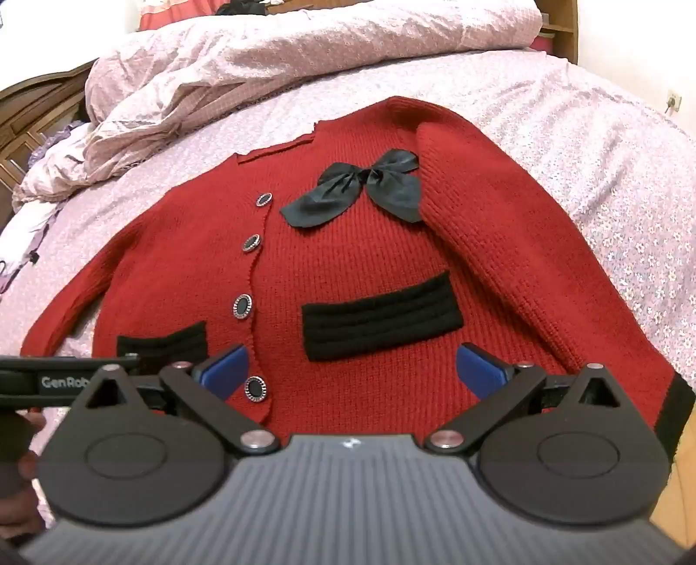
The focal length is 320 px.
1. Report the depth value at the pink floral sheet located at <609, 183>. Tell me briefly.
About 243 mm.
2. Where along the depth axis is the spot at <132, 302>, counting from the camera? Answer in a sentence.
The depth is 290 mm.
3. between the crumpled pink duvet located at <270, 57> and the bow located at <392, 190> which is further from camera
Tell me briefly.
The crumpled pink duvet.
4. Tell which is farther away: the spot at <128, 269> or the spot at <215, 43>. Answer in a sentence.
The spot at <215, 43> lies farther out.
